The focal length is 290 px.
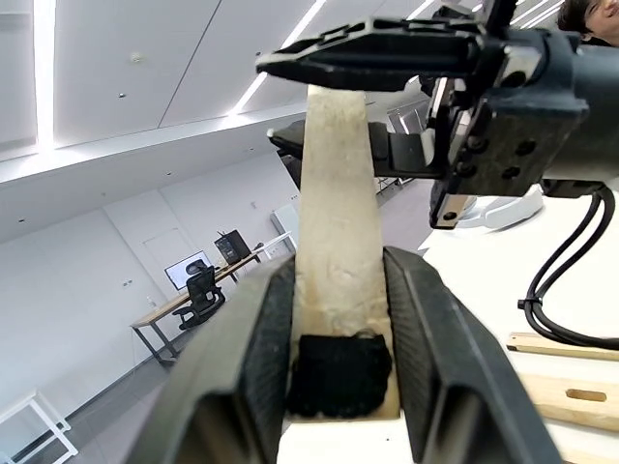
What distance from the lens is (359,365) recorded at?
0.072m

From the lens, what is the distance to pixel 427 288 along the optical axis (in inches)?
2.51

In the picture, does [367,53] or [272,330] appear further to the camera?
[367,53]

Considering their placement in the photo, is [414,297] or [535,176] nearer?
[414,297]

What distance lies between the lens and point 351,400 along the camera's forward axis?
69 mm

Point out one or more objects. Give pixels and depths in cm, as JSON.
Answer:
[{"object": "leg", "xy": [336, 221], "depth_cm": 9.4}]

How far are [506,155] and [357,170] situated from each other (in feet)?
0.213

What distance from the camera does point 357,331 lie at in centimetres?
7.6

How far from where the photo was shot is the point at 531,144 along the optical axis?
0.388 feet

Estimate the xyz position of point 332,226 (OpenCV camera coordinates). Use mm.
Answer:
(3, -6, 93)

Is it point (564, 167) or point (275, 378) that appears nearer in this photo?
point (275, 378)

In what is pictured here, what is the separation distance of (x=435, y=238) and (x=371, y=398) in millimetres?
822

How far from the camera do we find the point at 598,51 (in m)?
0.128

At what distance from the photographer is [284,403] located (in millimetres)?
68

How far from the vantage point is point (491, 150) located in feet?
0.390

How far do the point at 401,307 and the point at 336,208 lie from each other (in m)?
0.042

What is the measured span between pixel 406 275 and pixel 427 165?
104 mm

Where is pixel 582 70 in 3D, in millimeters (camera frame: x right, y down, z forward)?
(112, -76, 123)
